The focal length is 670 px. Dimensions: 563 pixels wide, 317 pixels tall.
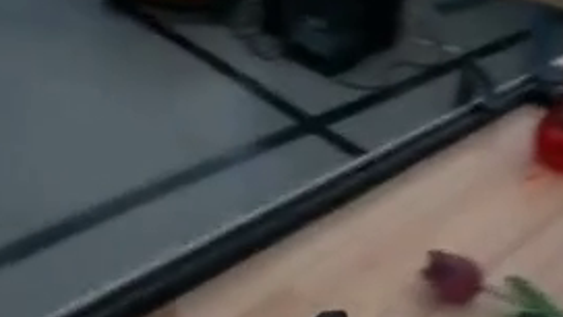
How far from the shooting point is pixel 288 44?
279.5 centimetres

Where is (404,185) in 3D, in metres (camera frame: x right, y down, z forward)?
(0.114, 0.025, 0.610)

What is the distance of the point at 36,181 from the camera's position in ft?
6.64

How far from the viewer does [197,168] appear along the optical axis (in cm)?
212.0

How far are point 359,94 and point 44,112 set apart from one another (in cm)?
109.6

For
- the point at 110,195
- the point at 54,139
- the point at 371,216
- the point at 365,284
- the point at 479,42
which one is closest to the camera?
the point at 365,284

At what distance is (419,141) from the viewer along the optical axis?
2.155 ft

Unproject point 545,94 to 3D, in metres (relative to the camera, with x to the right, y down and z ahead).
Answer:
(0.303, -0.075, 0.748)

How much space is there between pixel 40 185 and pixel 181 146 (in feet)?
1.43

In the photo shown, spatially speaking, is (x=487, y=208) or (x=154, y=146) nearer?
(x=487, y=208)

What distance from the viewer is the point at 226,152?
7.239 feet

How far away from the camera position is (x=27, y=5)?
299.2 cm

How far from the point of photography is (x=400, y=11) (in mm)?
2883

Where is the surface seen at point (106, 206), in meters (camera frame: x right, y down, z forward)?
(-0.478, 0.138, 1.951)

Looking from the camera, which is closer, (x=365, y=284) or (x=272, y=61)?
(x=365, y=284)

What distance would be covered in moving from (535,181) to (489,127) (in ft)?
0.32

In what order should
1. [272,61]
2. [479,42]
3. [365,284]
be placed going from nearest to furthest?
[365,284] < [272,61] < [479,42]

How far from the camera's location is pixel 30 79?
2.50 metres

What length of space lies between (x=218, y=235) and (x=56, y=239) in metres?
1.41

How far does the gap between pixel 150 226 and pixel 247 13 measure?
149.0 centimetres

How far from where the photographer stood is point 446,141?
0.67 metres

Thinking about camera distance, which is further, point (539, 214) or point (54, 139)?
point (54, 139)

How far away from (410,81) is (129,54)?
109.3 cm
